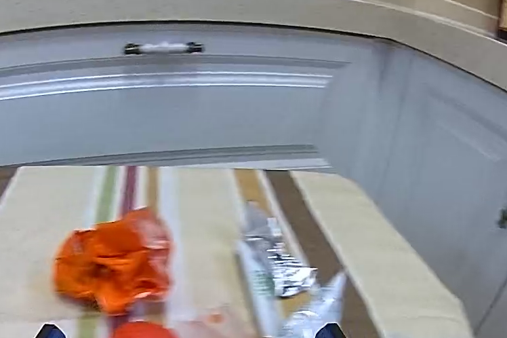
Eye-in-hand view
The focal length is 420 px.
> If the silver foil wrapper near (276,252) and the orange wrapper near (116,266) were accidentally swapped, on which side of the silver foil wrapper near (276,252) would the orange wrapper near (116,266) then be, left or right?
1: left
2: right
2
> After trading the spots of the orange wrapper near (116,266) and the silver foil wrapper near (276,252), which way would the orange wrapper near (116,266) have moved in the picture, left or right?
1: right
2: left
1
